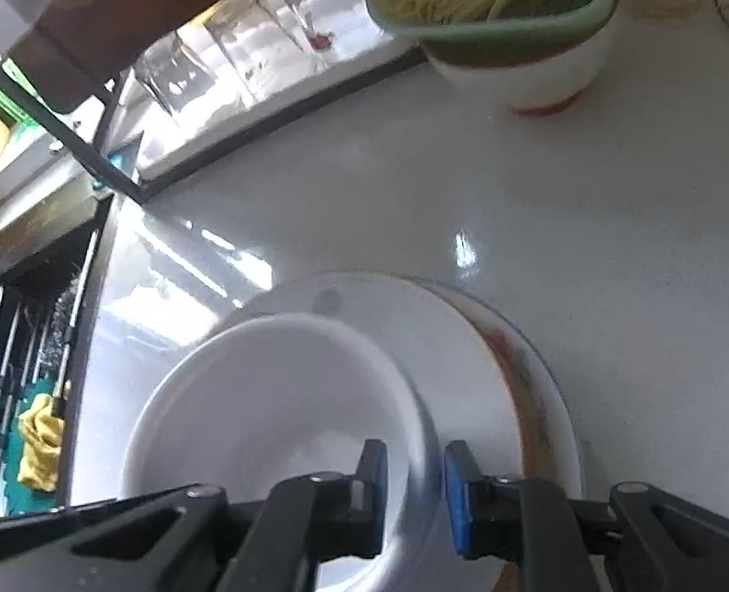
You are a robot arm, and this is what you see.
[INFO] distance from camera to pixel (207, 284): 37.5 centimetres
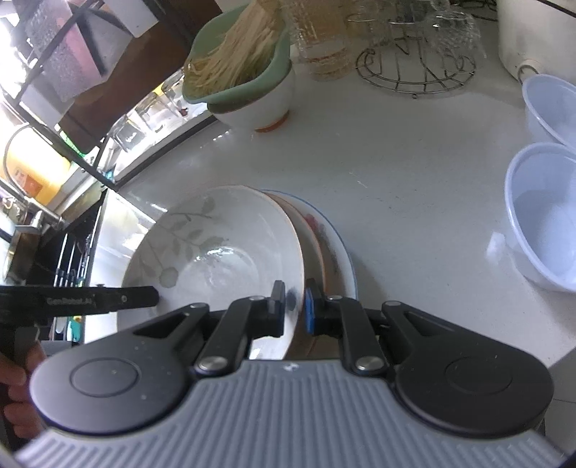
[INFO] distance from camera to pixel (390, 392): 4.5 centimetres
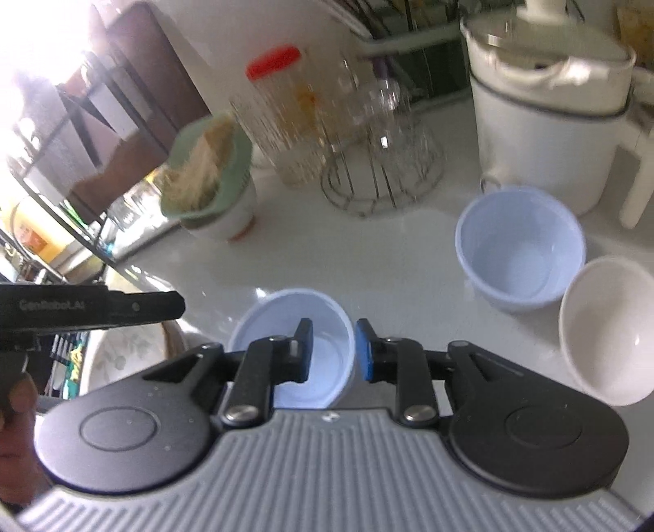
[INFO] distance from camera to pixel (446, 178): 34.1 centimetres
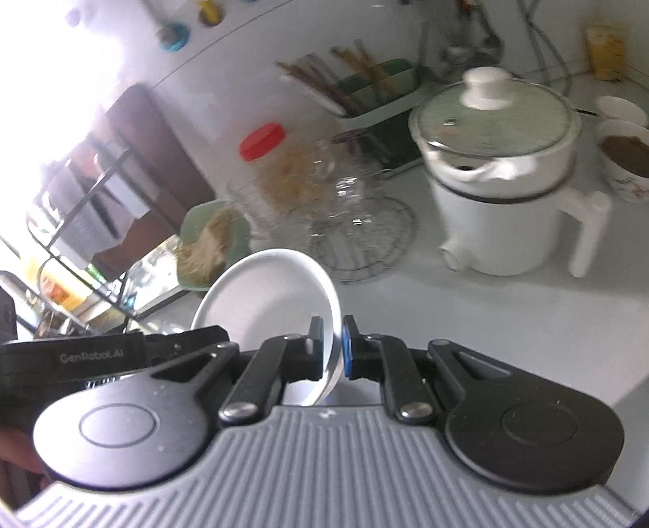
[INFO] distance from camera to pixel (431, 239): 40.4 centimetres
